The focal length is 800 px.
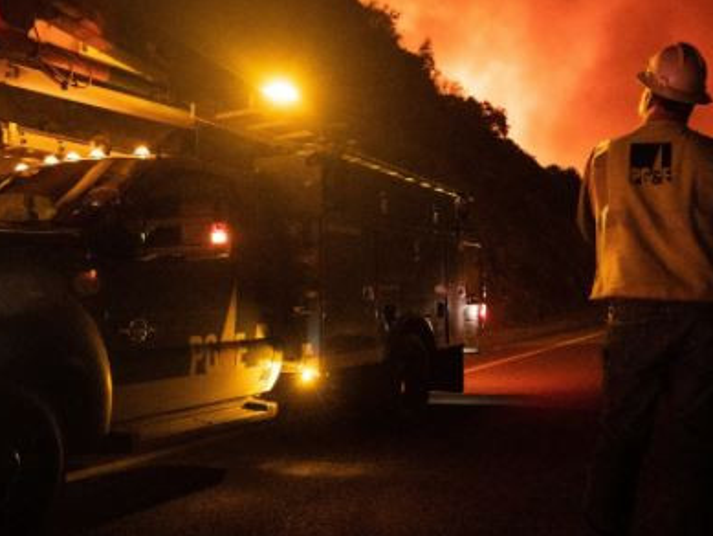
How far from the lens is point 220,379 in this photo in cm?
549

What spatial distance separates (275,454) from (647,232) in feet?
13.5

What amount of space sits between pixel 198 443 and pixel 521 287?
25.5 metres

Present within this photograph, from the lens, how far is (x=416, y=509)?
4.60 meters

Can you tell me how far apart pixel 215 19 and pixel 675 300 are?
98.3 feet

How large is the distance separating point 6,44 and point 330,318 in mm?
3278

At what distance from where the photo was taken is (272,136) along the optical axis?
23.2 feet

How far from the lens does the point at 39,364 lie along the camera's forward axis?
4.06 metres

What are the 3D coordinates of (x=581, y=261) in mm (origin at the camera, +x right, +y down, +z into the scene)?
(15091, -428, 51792)

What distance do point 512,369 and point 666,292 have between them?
10.1 meters

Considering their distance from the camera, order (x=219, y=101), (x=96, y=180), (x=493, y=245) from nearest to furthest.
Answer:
(x=96, y=180)
(x=219, y=101)
(x=493, y=245)

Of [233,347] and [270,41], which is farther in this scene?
[270,41]

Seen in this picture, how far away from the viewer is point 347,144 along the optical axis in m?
7.14

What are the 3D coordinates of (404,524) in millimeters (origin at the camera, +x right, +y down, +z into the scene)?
(266, 1385, 4317)

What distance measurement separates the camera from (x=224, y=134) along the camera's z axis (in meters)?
7.61

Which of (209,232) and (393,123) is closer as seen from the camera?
(209,232)

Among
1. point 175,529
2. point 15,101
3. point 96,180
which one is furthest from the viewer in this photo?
point 15,101

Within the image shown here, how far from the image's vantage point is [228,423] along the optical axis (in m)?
5.31

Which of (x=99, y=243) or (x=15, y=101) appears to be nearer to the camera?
(x=99, y=243)

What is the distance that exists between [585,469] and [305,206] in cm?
305

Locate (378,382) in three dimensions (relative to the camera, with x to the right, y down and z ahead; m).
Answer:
(0.23, 1.09, 7.62)

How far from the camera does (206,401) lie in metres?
5.33

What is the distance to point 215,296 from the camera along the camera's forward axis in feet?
17.8
